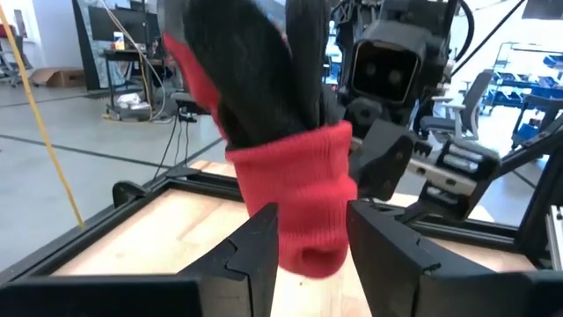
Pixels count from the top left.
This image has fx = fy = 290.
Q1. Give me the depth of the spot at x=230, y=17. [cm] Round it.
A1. 9 centimeters

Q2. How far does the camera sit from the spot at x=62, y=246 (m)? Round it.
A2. 0.41 meters

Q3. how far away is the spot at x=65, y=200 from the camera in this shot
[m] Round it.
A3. 2.13 meters

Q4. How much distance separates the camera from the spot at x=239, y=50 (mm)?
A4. 98 millimeters

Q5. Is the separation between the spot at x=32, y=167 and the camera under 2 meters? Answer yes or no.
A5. no

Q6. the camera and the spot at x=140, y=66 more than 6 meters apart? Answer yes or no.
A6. no

